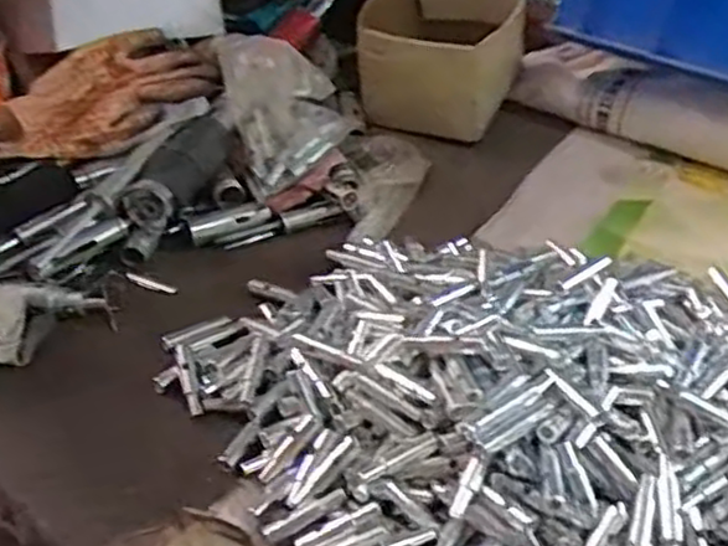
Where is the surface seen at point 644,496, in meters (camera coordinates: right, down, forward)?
(0.158, 0.126, 0.483)

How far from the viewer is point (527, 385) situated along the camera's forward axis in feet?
1.664

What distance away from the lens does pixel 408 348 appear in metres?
0.533

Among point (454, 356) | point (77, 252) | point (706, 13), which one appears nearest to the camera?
point (454, 356)

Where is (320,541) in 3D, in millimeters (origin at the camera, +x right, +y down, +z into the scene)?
(-24, 149, 475)

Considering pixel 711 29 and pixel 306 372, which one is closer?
pixel 306 372

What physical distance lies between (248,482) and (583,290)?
0.873 feet

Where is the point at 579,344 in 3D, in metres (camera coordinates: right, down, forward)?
(0.139, 0.046, 0.554)

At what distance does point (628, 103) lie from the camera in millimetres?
819

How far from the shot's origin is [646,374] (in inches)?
20.43

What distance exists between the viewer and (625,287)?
62.5 centimetres

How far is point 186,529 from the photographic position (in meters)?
0.491

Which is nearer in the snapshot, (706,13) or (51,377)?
(51,377)

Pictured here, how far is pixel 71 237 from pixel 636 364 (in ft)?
1.363

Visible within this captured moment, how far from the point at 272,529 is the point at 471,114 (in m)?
0.459

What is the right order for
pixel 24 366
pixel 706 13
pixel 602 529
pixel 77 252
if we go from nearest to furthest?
pixel 602 529 < pixel 24 366 < pixel 77 252 < pixel 706 13

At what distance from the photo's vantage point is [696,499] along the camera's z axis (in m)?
0.501

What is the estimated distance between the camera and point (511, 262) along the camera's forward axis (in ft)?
2.097

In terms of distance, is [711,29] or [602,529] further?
[711,29]

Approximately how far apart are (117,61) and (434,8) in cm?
36.1

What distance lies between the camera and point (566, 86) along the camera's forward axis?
0.844 metres

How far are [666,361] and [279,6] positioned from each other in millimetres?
552

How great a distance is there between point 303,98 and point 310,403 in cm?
31.1
